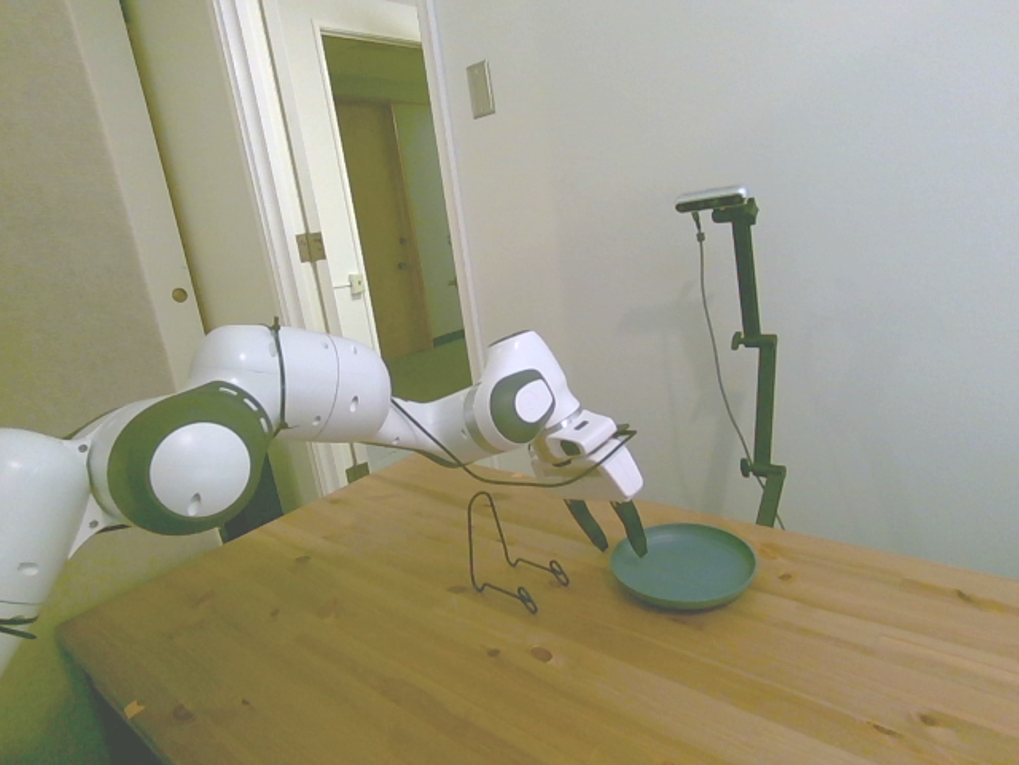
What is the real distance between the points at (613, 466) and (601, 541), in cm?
19.0
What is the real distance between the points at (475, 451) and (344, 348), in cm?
25.8
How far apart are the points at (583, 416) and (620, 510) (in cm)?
13.4
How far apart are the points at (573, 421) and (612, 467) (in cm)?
8.3
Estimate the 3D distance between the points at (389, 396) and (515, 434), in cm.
18.5
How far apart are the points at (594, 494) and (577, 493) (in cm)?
4.1
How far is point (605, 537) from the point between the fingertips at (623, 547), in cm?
4.1
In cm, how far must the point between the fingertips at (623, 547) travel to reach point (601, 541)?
4.1
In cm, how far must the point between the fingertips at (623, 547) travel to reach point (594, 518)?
5.9
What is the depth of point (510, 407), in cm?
74.7
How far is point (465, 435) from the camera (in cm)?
78.3
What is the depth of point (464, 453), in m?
0.805
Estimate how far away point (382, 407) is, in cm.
61.8
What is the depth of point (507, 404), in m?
0.747
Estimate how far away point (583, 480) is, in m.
0.858
